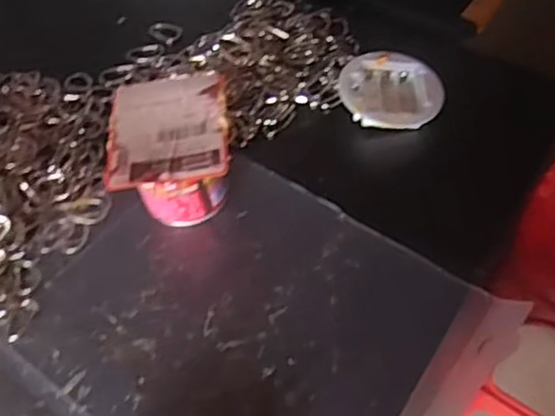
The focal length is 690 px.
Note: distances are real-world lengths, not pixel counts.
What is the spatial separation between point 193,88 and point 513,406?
78.4 centimetres

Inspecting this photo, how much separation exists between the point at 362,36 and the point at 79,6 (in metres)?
0.339

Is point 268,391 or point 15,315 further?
point 15,315

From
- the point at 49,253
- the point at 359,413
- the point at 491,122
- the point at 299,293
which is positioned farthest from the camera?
the point at 491,122

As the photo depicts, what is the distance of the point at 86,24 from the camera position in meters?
0.807

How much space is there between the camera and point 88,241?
1.802 feet

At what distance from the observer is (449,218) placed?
0.788m

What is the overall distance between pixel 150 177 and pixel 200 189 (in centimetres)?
5.2

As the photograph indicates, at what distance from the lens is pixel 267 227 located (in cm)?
53.0

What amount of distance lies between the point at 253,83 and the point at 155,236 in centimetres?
15.7

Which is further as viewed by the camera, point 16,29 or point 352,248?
point 16,29

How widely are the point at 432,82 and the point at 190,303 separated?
0.872 ft

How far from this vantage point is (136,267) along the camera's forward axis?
0.528m

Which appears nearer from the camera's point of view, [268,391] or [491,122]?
[268,391]

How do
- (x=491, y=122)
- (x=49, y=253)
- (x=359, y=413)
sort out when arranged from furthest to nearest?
(x=491, y=122) → (x=49, y=253) → (x=359, y=413)

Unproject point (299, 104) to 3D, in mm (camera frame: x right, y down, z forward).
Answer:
(20, -90, 596)

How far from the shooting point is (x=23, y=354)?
498 millimetres

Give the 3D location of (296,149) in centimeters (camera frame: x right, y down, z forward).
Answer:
(1.7, -5.1, 59.5)

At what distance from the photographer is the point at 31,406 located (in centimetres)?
47.3

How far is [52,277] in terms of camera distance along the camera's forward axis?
532mm

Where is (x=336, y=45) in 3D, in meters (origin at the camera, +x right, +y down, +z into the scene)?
(0.055, -0.151, 0.627)

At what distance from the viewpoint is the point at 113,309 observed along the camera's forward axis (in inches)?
20.02

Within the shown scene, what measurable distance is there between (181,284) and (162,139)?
0.341ft
